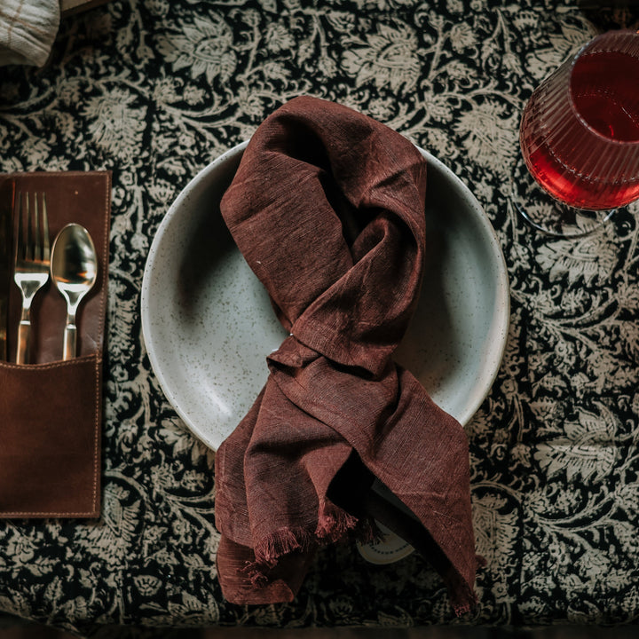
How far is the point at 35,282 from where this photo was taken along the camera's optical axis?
1.60 feet

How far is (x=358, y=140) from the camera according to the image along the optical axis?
0.41 m

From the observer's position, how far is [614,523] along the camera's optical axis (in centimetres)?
49

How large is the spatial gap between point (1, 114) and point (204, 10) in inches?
8.6

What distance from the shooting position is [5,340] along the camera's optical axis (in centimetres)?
48

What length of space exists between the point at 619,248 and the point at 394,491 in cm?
32

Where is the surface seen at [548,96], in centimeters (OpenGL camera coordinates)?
(17, 16, -41)

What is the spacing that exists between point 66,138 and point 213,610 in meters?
0.45

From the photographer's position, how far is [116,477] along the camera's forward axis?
0.49m

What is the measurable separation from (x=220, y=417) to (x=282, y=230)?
0.17 meters

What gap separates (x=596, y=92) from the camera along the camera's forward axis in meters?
0.43

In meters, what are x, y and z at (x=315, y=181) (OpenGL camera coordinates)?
(0.00, 0.10, -0.39)

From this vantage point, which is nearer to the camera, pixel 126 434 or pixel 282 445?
pixel 282 445

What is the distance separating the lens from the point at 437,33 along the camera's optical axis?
531 millimetres

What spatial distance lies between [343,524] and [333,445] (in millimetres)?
51

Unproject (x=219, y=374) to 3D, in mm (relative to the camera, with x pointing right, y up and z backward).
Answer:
(-84, -46, -472)

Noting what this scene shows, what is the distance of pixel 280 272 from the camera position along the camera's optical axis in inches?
15.4

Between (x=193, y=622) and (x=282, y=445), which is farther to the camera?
(x=193, y=622)

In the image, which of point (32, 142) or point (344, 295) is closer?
point (344, 295)

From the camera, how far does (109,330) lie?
0.50 meters

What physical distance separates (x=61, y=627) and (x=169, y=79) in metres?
0.51
